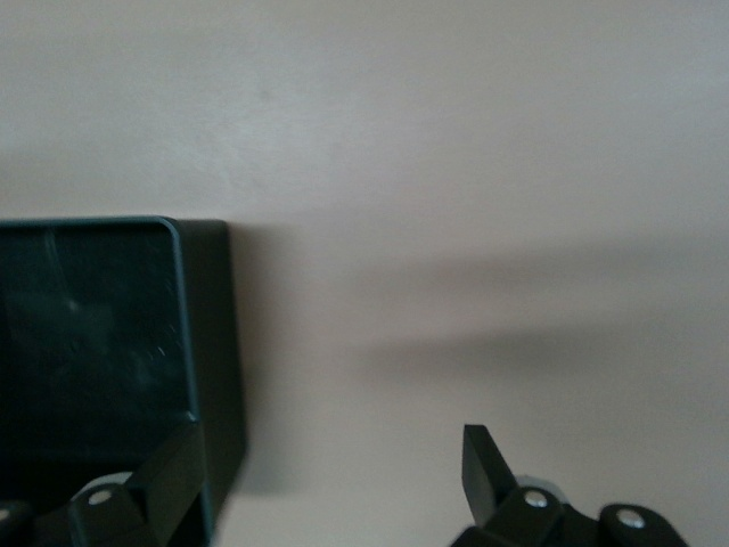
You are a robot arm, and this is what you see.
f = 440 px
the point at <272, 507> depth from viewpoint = 404 millimetres
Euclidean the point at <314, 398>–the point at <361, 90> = 254 millimetres
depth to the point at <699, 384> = 352 millimetres
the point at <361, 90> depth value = 333 millimetres
